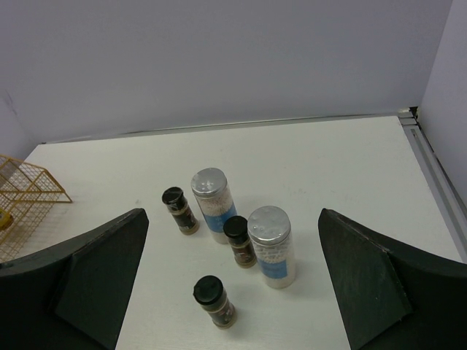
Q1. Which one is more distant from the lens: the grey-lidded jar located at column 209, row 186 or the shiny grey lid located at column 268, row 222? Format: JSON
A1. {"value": "grey-lidded jar"}

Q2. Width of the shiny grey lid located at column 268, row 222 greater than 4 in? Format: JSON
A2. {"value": false}

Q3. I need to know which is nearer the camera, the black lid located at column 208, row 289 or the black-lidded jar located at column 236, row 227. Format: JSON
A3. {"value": "black lid"}

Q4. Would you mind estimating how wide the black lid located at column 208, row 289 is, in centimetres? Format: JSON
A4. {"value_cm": 4.0}

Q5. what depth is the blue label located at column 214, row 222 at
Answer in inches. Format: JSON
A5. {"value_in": 19.6}

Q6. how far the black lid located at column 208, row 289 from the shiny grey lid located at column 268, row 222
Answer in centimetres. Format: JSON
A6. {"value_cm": 11.9}

